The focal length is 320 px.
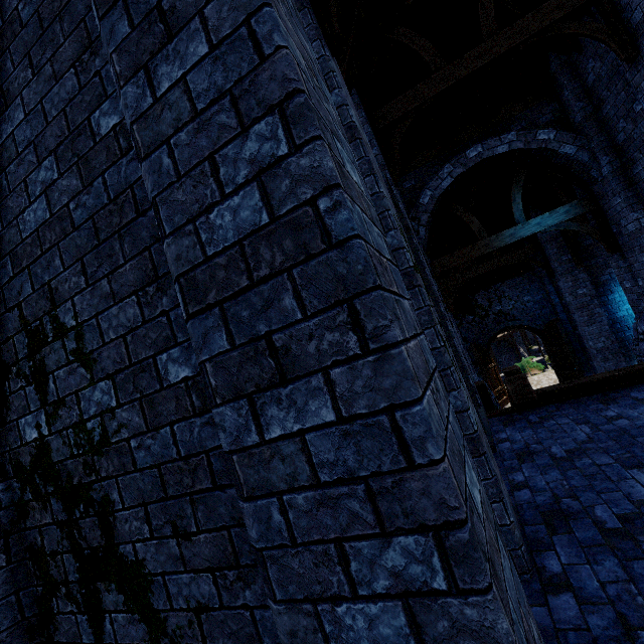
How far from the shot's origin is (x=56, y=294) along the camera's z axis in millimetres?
2148

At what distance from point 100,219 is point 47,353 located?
1.01m

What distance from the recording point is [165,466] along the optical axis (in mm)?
1790

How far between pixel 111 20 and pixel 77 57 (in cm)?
84

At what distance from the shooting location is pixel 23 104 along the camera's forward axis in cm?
226

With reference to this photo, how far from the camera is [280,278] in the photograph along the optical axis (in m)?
1.16

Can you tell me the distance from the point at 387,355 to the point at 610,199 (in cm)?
1022

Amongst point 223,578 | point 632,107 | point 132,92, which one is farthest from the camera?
point 632,107

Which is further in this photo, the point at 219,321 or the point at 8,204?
the point at 8,204

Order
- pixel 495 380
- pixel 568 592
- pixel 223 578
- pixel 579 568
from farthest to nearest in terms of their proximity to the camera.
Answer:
pixel 495 380, pixel 579 568, pixel 568 592, pixel 223 578

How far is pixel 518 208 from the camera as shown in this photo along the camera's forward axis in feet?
30.5

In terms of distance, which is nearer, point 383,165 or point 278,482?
point 278,482

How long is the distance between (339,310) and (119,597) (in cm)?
232

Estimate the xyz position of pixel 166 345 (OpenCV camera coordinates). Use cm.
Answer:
(-86, 13, 177)

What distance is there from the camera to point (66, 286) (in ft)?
6.91

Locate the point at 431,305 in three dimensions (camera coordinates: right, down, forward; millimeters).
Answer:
(1087, -165, 3207)

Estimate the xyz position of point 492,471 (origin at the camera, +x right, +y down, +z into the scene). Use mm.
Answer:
(1396, 1223, 2635)

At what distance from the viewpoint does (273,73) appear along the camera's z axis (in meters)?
1.15

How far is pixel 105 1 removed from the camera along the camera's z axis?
1490 millimetres

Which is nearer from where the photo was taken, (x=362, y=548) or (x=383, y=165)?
(x=362, y=548)

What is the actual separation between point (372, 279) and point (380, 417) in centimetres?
44

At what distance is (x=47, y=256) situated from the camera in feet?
7.15

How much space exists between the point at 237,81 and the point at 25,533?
326cm
